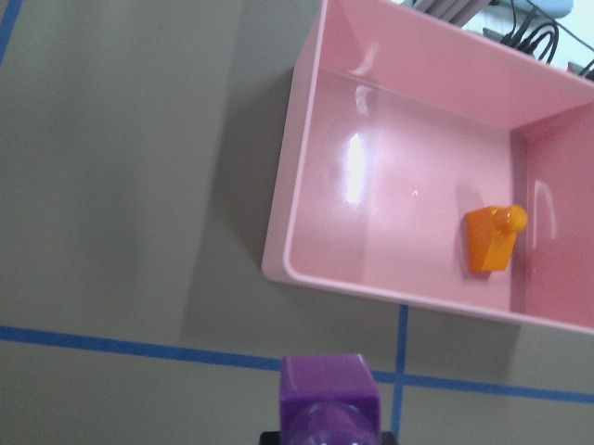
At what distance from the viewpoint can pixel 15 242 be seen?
33.2 cm

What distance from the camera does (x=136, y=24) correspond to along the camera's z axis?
0.401 meters

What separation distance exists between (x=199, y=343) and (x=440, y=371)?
239mm

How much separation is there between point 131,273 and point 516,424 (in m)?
0.409

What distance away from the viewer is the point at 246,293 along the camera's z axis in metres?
0.382

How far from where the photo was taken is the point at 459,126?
0.494m

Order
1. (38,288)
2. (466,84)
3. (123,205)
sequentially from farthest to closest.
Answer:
(466,84) → (123,205) → (38,288)

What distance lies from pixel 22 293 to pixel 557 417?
0.531m

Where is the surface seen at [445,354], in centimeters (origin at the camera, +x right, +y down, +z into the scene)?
(14.9, 13.1, 43.4)

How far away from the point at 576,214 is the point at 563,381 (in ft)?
0.612

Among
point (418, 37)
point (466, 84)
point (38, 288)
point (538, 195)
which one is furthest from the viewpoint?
point (538, 195)

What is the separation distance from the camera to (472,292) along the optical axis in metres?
0.457

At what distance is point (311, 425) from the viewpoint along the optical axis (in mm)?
133

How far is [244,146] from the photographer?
0.410 m

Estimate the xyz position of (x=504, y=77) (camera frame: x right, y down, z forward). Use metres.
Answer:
(0.207, -0.148, 0.432)

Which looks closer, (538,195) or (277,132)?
(277,132)

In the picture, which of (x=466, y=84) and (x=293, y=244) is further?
(x=466, y=84)

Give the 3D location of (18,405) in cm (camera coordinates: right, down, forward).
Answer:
(-20.3, 13.2, 31.2)

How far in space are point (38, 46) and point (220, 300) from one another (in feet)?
0.880

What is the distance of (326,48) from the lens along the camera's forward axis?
425 millimetres

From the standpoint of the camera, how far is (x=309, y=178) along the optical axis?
16.61 inches

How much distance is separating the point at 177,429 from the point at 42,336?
12.6 centimetres

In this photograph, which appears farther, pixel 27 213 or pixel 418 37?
pixel 418 37
